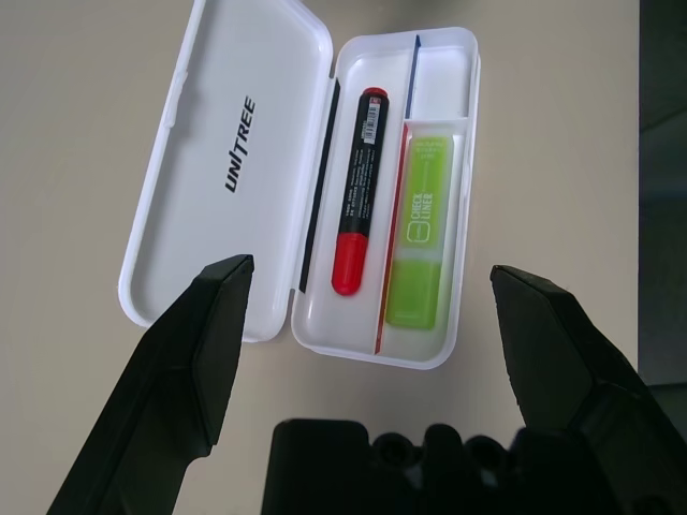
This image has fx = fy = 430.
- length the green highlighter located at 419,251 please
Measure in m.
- 0.106 m
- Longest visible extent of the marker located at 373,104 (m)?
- 0.123 m
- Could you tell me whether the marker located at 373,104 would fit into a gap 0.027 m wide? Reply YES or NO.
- YES
